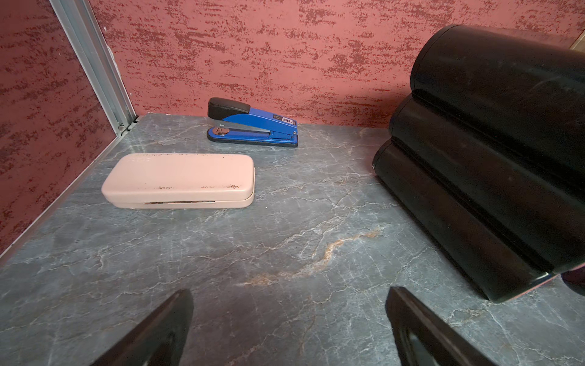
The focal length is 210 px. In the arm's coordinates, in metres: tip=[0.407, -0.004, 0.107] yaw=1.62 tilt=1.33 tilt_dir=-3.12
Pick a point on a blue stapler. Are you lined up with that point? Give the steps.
Blue stapler: pixel (253, 127)
Going straight down, the gripper lands at: (278, 353)
Offset right in the picture ≈ -0.054 m
Offset up in the picture ≈ 0.280 m
Picture right, in the arm's axes = (cos(yaw), sin(yaw)) = (cos(1.62), sin(1.62)) = (-0.049, 0.999)
Picture up, in the arm's axes = (-sin(yaw), cos(yaw)) = (-0.999, -0.049)
Move = offset right × picture right + offset up × picture up = -0.054 × (-0.049, 0.999) + 0.280 × (-0.999, -0.049) = (-0.277, -0.068) m
New position = tip + move = (0.407, -0.004) + (-0.277, -0.068) = (0.130, -0.072) m
Length of the move = √((-0.277)² + (-0.068)²) = 0.285 m
Lined up (within 0.02 m)? 0.285 ≥ 0.02, so no
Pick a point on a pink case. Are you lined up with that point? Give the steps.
Pink case: pixel (178, 180)
Going straight down, the gripper lands at: (278, 353)
Offset right in the picture ≈ -0.124 m
Offset up in the picture ≈ 0.144 m
Picture right, in the arm's axes = (cos(yaw), sin(yaw)) = (cos(1.62), sin(1.62)) = (-0.049, 0.999)
Picture up, in the arm's axes = (-sin(yaw), cos(yaw)) = (-0.999, -0.049)
Move = offset right × picture right + offset up × picture up = -0.124 × (-0.049, 0.999) + 0.144 × (-0.999, -0.049) = (-0.138, -0.131) m
New position = tip + move = (0.407, -0.004) + (-0.138, -0.131) = (0.269, -0.135) m
Length of the move = √((-0.138)² + (-0.131)²) = 0.190 m
Lined up (within 0.02 m)? 0.190 ≥ 0.02, so no
